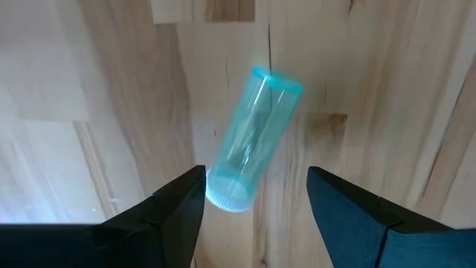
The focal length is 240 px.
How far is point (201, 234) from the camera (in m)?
0.150
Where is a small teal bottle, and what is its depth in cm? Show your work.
Position in the image: (270, 100)
Edge pixels: (222, 209), (280, 75)
Apparent span = sqrt((280 - 222)**2 + (209 - 75)**2) = 146 px
True span ~ 6.5 cm
Depth = focal length * true span / apparent span = 240 * 6.5 / 146 = 10.7 cm
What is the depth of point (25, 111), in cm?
12.6
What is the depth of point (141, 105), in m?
0.118
